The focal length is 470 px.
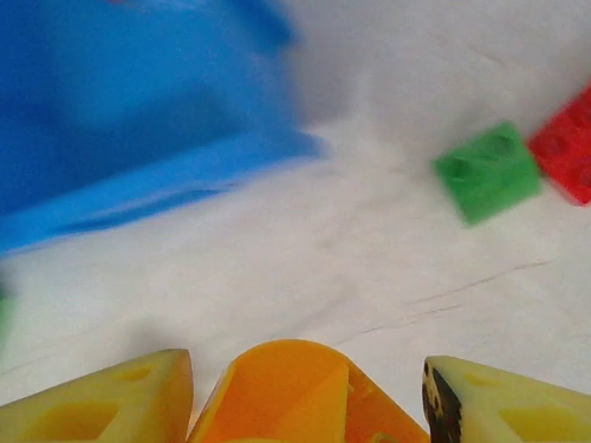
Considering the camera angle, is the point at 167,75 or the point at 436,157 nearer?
the point at 436,157

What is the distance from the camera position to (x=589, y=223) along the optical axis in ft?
0.601

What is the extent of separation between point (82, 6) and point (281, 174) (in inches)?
5.78

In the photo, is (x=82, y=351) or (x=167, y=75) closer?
(x=167, y=75)

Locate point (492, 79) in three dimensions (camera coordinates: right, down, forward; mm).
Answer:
(83, -60, 190)

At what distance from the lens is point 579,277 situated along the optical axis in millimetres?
185

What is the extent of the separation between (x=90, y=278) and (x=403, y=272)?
0.170 metres

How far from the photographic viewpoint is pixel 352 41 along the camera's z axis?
0.207m

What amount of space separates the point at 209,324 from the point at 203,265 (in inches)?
1.18

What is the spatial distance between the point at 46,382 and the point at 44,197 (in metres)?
0.117

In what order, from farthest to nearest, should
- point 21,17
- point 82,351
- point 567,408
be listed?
1. point 82,351
2. point 21,17
3. point 567,408

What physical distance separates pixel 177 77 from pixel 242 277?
0.347ft

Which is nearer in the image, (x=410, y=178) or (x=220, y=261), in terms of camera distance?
(x=410, y=178)

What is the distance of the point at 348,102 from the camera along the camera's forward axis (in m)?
0.209

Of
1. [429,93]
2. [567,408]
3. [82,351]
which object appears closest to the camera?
[567,408]

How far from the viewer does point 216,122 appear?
0.227 metres

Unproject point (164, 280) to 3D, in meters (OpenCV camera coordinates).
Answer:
(-0.068, 0.031, 0.245)

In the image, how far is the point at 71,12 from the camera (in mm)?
249

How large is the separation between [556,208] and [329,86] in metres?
0.110

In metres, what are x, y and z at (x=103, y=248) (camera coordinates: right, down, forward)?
(-0.105, 0.015, 0.255)

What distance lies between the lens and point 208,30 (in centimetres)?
11.7

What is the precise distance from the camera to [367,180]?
20.9 centimetres

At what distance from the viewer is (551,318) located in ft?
0.622
